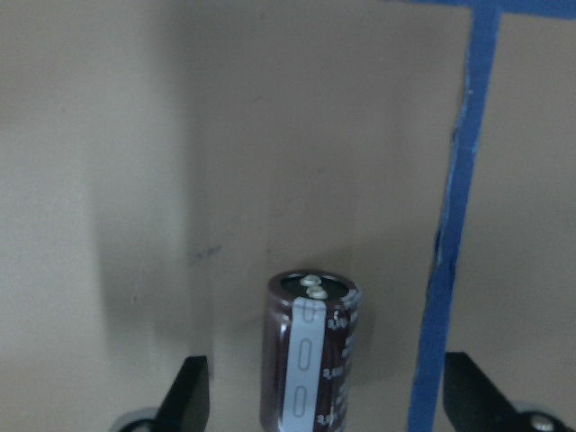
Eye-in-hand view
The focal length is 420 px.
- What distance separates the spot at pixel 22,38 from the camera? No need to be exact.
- 5 in.
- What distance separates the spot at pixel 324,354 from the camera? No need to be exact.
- 5 in.
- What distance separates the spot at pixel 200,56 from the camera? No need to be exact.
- 5 in.
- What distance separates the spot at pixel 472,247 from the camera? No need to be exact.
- 6 in.
